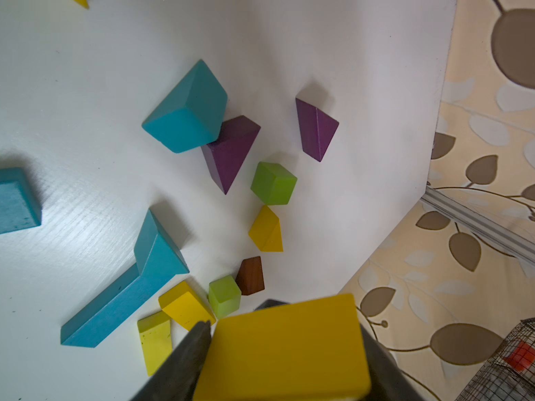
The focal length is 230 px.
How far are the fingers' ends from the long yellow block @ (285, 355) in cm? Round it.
Approximately 3 centimetres.
